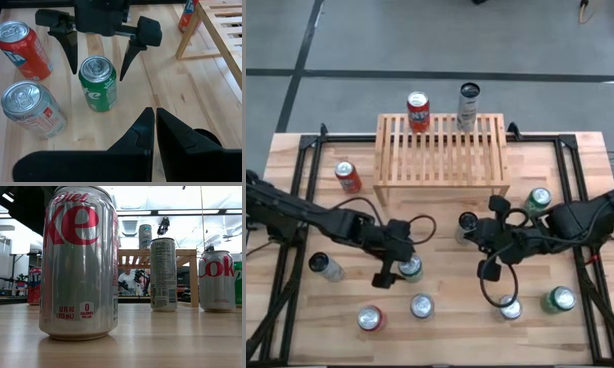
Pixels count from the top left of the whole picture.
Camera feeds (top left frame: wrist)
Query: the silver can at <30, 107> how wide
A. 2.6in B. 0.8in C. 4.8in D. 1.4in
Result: A
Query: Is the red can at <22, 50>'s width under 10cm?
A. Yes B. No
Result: A
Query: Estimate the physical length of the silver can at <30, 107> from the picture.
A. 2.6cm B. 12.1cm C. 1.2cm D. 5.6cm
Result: B
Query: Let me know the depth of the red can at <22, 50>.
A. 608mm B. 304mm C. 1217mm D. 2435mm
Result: B
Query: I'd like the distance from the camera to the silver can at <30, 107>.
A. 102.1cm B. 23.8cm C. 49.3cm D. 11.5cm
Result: B
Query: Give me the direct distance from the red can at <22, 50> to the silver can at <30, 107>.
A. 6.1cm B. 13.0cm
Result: B
